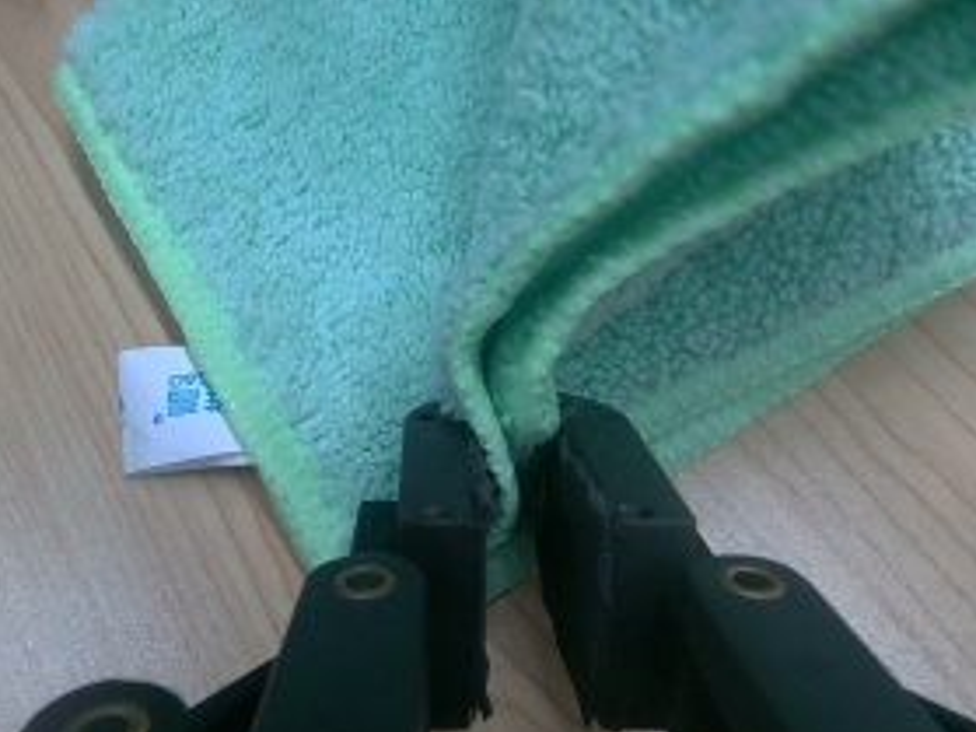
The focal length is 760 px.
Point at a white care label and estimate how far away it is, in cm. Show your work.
Position in the image: (173, 425)
Endpoints: (174, 348), (187, 466)
Apparent size = sqrt((187 - 174)**2 + (466 - 348)**2) = 119 px
Actual size ~ 1.9 cm
Distance from the camera = focal length * actual size / apparent size = 760 * 1.9 / 119 = 12.1 cm
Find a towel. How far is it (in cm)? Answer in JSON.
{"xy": [404, 211], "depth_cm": 10.9}
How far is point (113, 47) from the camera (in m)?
0.134
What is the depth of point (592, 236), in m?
0.077
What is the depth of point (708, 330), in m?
0.094
